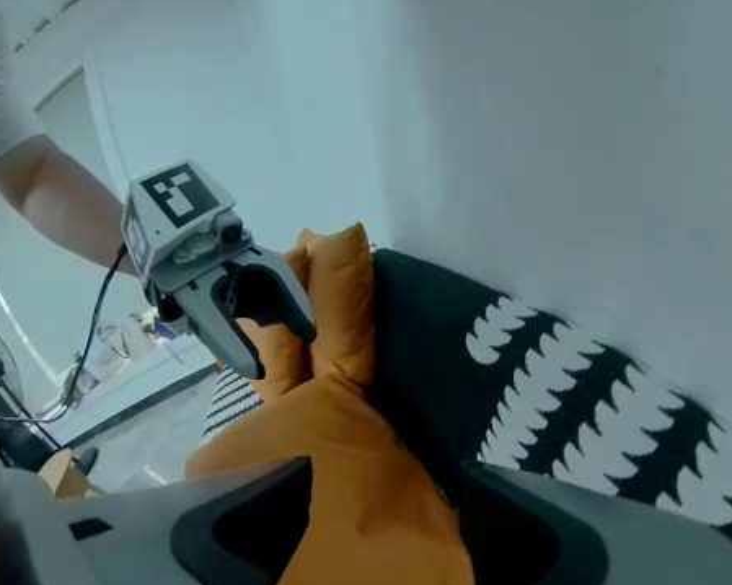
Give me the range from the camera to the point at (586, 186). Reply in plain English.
Somewhere near 13.4 cm.

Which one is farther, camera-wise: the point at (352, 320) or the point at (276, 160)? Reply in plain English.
I'd go with the point at (276, 160).

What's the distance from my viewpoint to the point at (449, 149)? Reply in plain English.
Maybe 26.0 cm.

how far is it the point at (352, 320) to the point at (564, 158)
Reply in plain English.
Around 36.9 cm, point to point.

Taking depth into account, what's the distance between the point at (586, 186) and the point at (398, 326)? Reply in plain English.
Somewhere around 30.6 cm.

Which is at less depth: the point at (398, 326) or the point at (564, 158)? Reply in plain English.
Should be the point at (564, 158).

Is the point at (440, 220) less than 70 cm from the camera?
Yes

